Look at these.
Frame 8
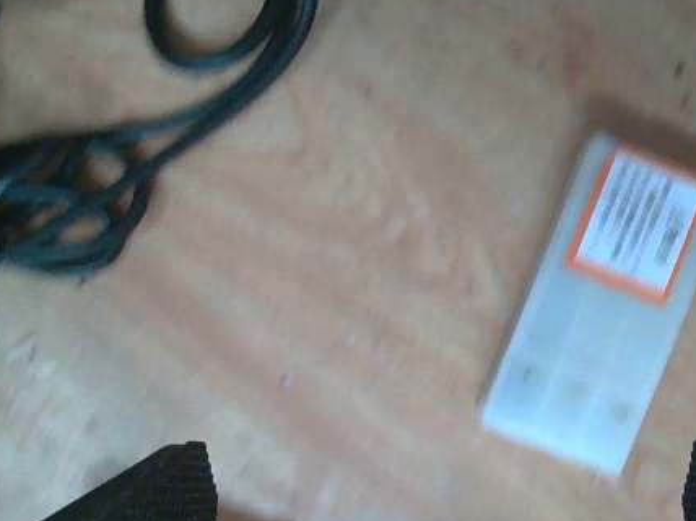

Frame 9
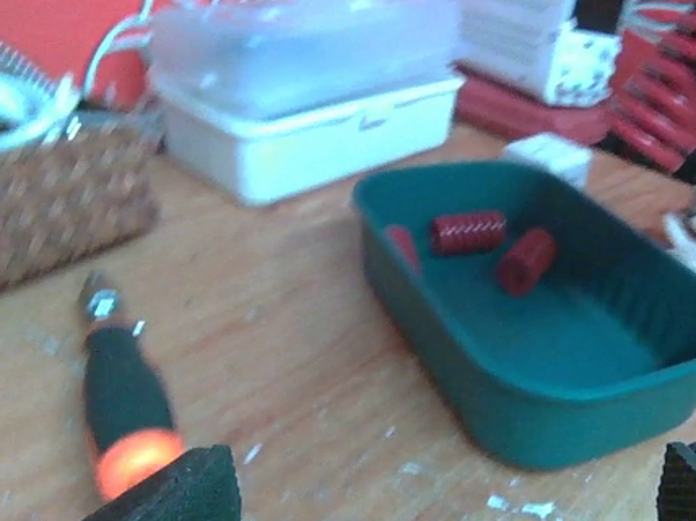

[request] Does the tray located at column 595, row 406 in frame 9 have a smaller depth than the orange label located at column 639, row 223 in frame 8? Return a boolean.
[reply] false
